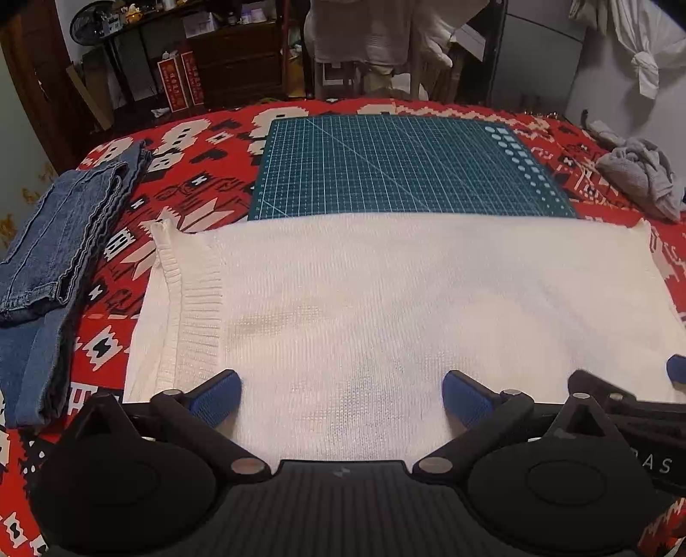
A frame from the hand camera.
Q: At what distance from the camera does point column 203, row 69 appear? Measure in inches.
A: roughly 50 inches
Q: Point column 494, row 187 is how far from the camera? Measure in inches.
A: roughly 10 inches
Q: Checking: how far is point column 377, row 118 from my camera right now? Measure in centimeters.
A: roughly 32 centimeters
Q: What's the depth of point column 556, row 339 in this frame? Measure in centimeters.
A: roughly 16 centimeters
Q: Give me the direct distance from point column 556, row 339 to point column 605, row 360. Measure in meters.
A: roughly 0.04 meters
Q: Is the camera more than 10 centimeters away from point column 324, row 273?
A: yes
